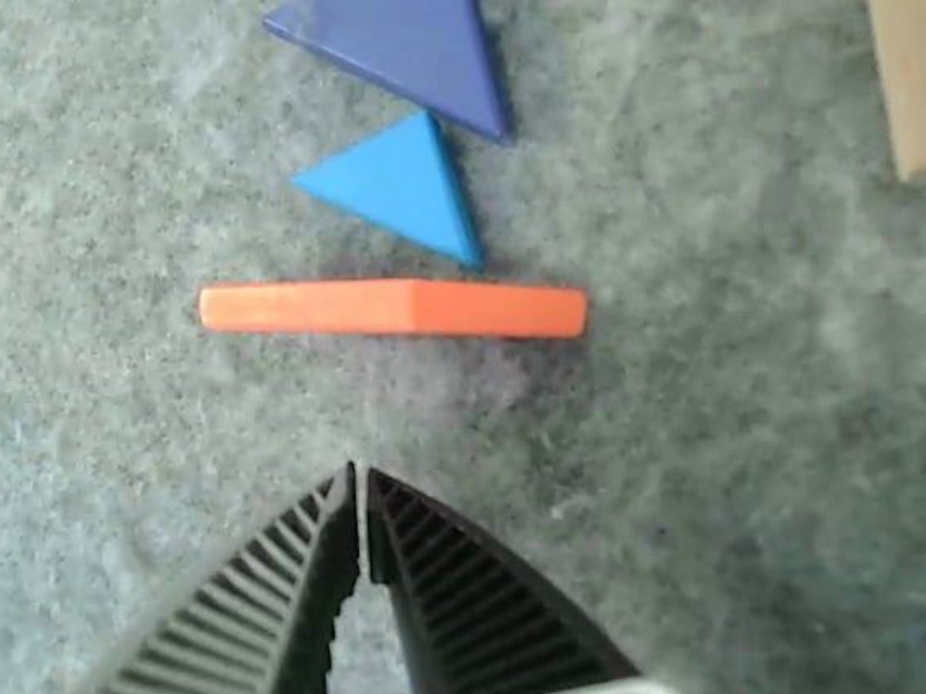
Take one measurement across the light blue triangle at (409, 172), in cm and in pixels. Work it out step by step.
Actual size ≈ 2.6 cm
Endpoints: (385, 226), (434, 119)
Size in pixels = √((434 − 385)² + (226 − 119)²) = 118 px
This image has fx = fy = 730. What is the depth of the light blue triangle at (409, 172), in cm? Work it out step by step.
Distance = focal length × actual size ÷ size in pixels = 730 × 2.6 ÷ 118 = 16.1 cm
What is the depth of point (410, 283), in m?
0.136
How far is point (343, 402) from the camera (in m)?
0.178
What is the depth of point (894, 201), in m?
0.139
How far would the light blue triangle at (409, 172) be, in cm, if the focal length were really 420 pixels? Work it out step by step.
Distance = focal length × actual size ÷ size in pixels = 420 × 2.6 ÷ 118 = 9.3 cm
